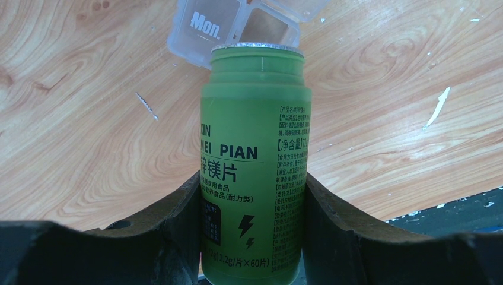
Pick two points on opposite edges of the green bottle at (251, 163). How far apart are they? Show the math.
Physical span: about 4.4 cm
Endpoints: (201, 163), (306, 163)
Span in the image = 306 - 201 = 105 px
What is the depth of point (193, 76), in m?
0.160
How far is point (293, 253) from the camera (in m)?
0.113
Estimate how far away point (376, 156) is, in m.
0.199
